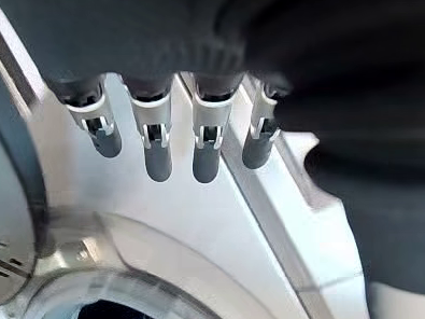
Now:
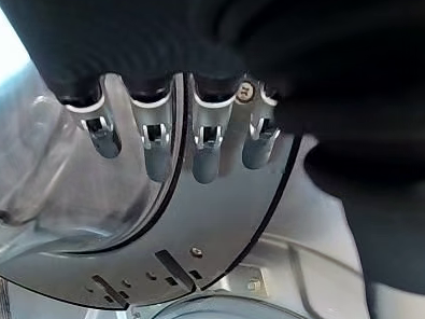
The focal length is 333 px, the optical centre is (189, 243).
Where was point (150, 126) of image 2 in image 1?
on the gripper
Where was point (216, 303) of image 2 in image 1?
[63, 281]
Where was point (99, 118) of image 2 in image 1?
on the gripper
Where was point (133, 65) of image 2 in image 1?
on the gripper
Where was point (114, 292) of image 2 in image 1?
out of view
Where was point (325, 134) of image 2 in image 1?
on the gripper
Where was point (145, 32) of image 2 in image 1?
on the gripper
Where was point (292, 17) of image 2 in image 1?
on the gripper
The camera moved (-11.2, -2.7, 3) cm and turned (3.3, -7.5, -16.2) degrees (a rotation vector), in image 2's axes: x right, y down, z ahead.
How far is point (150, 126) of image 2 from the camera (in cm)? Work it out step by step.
In image 1: it moves with the camera, so can't triangulate
Estimated depth ≈ 13.4 cm
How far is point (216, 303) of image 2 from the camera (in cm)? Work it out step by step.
In image 1: (63, 281)
Lens distortion: small
Corrected for the turn = (63, 281) rotated by (-3.3, 7.5, 16.2) degrees = (102, 269)
Shift in x = 102 − 216 = -114 px
Pixels from centre = 102 − 189 = -87 px
Depth = (focal length × move right − pixels from centre × move ahead) ÷ shift = (333 × (-11.2) − (-87) × 3) ÷ (-114) = (-3729.6 − (-261)) ÷ (-114) = -3468.6 ÷ (-114) = 30.4 cm
